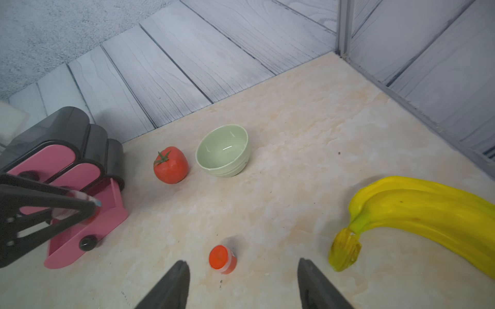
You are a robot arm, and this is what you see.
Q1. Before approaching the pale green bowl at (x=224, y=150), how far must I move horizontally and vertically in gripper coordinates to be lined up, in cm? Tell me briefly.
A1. Shift 4.8 cm left and 6.3 cm down.

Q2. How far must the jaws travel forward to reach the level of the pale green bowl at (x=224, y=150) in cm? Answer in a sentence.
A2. The fingertips would come level with the pale green bowl at (x=224, y=150) after a forward move of 29.9 cm.

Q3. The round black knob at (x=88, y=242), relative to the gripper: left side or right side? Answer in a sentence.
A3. The round black knob at (x=88, y=242) lies to the gripper's left.

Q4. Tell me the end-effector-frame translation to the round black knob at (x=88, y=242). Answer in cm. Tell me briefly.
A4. You'd move 32.6 cm left, 21.0 cm down and 18.8 cm forward.

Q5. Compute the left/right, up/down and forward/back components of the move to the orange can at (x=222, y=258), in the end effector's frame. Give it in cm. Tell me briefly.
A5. Go 3.2 cm left, 13.3 cm down and 10.1 cm forward.

